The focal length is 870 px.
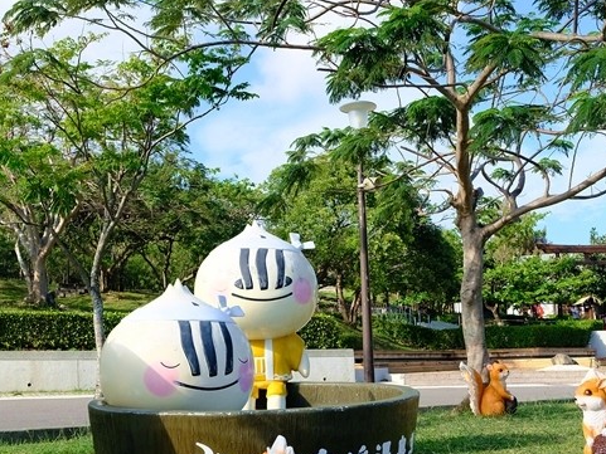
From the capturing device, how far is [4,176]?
22613mm

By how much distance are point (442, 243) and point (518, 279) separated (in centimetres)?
1027

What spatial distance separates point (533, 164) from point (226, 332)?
296 inches

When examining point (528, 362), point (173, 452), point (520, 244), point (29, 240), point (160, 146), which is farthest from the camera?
point (520, 244)

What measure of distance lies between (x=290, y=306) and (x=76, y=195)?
14.4 metres

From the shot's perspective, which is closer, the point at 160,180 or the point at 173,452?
the point at 173,452

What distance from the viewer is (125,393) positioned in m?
6.64

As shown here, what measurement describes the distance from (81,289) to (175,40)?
1056 inches

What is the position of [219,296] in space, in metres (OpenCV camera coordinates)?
(-0.86, 0.71, 8.90)

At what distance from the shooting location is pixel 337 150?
12127 mm

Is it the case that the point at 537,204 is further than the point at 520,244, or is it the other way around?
the point at 520,244

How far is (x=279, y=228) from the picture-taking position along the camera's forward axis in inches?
1160

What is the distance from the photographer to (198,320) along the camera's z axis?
22.0 feet

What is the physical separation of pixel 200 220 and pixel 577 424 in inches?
750

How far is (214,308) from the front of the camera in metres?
7.00

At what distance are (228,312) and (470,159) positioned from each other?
626 cm

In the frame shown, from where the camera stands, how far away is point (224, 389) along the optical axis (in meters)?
6.69

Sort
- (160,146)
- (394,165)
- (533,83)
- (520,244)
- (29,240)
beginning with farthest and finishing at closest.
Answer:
1. (520,244)
2. (29,240)
3. (160,146)
4. (394,165)
5. (533,83)

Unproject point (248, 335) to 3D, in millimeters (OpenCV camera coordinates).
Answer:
(-572, 1141, 9117)

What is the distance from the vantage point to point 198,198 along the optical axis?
95.3ft

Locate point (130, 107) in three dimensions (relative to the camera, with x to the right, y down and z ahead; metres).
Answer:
(-2.74, -1.90, 13.69)

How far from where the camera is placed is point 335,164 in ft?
41.8

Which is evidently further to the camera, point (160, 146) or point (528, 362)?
point (528, 362)
